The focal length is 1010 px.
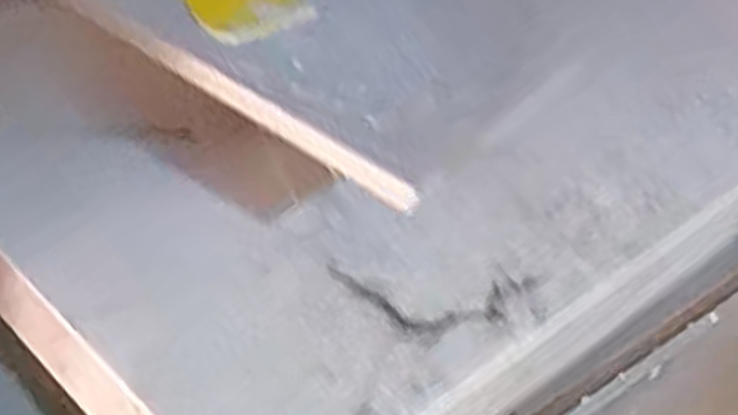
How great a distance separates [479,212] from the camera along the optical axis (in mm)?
401

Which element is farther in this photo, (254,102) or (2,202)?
(2,202)

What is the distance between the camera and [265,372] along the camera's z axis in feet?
1.080

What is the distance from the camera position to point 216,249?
0.371m

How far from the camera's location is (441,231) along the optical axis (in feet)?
1.272

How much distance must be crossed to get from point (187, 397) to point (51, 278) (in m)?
0.070

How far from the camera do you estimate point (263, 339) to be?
34.1 centimetres

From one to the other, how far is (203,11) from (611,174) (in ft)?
0.602

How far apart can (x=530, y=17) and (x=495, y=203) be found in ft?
0.470

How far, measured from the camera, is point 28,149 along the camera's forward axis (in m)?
0.397

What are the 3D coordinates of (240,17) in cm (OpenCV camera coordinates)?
(-4.6, -6.6, 35.7)

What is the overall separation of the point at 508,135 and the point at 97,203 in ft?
0.570

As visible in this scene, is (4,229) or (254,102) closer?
(254,102)

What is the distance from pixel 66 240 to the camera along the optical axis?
0.362m

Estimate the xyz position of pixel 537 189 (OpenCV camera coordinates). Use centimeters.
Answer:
(6.7, -0.7, 41.8)

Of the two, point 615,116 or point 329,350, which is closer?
point 329,350

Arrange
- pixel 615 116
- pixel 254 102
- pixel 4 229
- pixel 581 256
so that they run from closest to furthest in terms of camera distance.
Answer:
pixel 254 102 → pixel 4 229 → pixel 581 256 → pixel 615 116

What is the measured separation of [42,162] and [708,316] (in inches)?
36.10

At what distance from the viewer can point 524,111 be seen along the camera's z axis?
0.450m

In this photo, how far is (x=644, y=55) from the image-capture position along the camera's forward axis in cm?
50.3

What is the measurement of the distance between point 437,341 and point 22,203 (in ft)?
0.534

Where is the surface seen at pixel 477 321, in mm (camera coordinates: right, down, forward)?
(38, 41, 359)

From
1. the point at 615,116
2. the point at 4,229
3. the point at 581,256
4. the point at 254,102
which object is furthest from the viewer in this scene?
the point at 615,116
